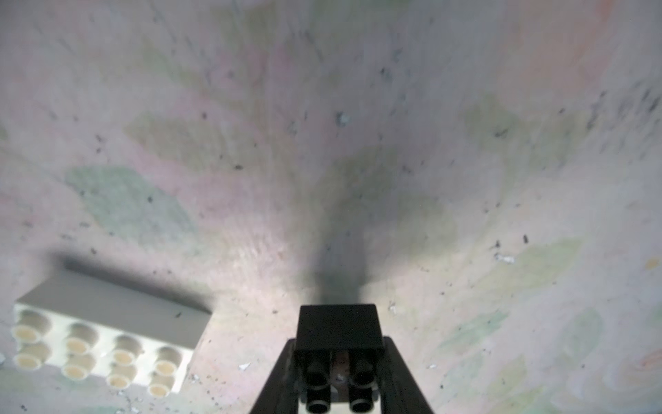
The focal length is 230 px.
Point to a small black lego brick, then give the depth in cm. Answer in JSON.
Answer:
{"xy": [338, 328], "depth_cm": 8.5}

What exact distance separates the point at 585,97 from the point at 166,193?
161 millimetres

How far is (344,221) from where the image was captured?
10.0 cm

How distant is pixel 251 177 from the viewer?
91 mm

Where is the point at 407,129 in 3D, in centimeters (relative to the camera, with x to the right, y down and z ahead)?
(2.7, -2.9, 8.6)

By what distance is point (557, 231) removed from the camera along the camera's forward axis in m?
0.11

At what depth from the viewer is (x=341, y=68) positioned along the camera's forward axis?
7.8 centimetres

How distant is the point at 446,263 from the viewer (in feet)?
0.37

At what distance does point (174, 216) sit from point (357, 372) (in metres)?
0.09

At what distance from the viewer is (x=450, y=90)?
0.268 feet

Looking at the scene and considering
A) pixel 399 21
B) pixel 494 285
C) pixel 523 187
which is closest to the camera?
pixel 399 21

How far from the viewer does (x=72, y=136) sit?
81mm

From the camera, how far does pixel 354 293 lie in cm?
11.7

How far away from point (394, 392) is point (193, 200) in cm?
9.5

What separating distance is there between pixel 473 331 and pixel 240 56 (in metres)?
0.17

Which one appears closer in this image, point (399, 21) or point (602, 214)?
point (399, 21)

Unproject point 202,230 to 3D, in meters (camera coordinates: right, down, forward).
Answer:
(-0.056, 0.007, 0.099)

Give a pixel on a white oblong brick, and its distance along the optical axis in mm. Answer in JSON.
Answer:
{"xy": [103, 339], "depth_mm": 94}

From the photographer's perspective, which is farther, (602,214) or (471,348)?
(471,348)
